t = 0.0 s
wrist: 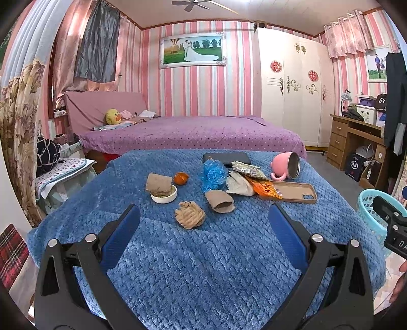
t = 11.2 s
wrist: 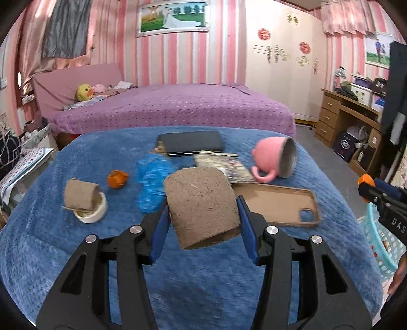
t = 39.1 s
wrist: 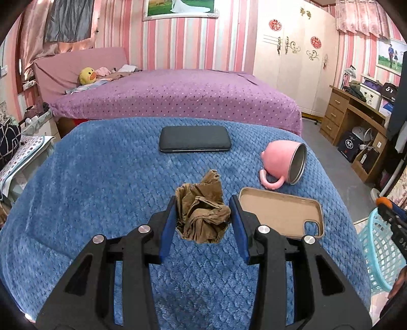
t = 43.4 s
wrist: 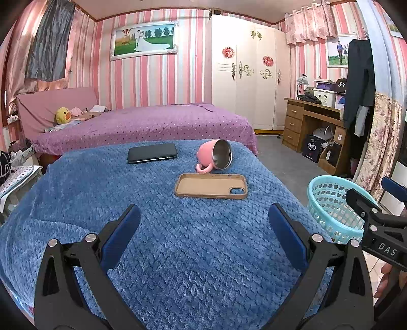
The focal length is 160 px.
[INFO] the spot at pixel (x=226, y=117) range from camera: 1.2m.
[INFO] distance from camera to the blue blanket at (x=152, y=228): 0.2m.
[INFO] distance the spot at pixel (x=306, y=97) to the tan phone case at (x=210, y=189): 2.2m.
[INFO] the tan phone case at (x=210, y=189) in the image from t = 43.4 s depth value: 0.3m.
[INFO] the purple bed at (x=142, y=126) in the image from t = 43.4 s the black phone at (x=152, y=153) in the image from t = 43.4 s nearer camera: The black phone.
